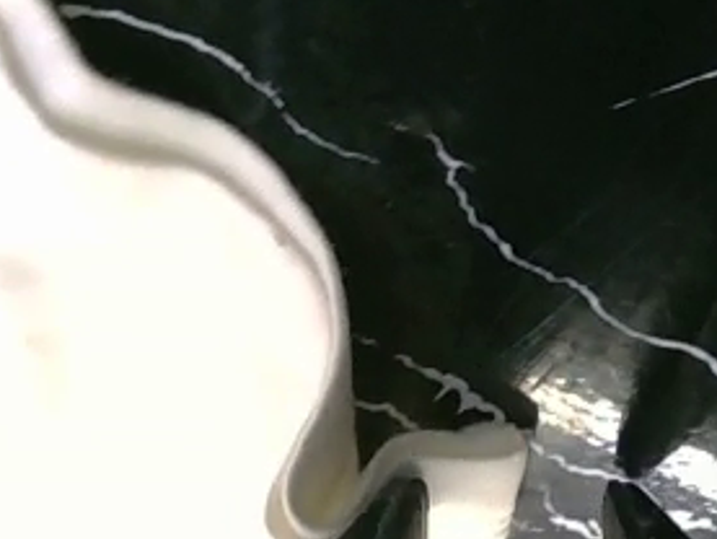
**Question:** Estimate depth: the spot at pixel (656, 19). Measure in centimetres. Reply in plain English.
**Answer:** The camera sees the spot at pixel (656, 19) at a depth of 11.4 cm.

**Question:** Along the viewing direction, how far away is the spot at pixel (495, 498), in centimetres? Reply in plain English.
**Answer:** From the viewpoint of this photo, the spot at pixel (495, 498) is 15.6 cm away.

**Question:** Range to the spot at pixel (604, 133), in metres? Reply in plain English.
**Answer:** From where the picture was taken, the spot at pixel (604, 133) is about 0.122 m away.

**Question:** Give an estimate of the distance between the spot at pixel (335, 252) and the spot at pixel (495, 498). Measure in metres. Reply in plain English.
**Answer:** The distance from the spot at pixel (335, 252) to the spot at pixel (495, 498) is 0.046 m.

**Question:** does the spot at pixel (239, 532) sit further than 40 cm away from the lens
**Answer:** no

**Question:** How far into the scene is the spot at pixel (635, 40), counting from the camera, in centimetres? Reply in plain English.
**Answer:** The estimated depth of the spot at pixel (635, 40) from the camera is 11.6 cm.

